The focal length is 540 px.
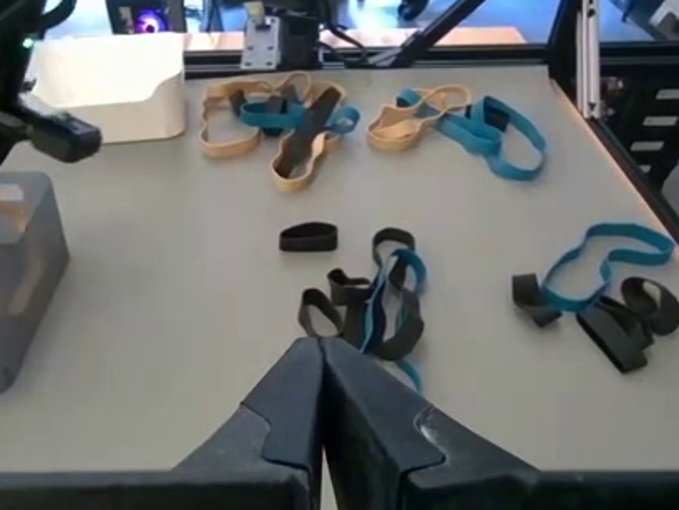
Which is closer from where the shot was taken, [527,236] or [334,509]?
[334,509]

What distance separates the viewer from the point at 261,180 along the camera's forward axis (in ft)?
1.93

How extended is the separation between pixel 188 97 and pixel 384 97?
26.3cm

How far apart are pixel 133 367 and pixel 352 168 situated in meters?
0.33

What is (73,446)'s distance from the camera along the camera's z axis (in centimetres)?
35.0

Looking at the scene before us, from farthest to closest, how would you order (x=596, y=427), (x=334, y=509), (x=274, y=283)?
(x=274, y=283) → (x=596, y=427) → (x=334, y=509)

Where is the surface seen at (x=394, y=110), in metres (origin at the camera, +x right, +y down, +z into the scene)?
(0.064, -0.174, 0.670)

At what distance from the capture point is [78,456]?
345mm

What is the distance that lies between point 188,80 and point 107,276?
1.268 ft

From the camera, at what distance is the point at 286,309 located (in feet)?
1.49

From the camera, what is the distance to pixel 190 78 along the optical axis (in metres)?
0.75

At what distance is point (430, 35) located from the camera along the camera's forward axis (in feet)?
2.50

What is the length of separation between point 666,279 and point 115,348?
0.47 metres

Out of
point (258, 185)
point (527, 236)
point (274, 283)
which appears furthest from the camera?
point (258, 185)

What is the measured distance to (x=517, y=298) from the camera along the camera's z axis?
0.47 m

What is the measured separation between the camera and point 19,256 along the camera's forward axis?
1.281ft

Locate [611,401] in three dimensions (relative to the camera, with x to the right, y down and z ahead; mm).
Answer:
(194, 106, 410)

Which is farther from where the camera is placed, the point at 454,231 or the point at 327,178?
the point at 327,178

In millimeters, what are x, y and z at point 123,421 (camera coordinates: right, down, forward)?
(-156, 120, 367)

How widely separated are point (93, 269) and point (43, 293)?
0.05 m

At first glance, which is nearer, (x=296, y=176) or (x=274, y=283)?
(x=274, y=283)

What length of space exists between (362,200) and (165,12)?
171.8 centimetres

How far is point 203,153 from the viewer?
0.62 m
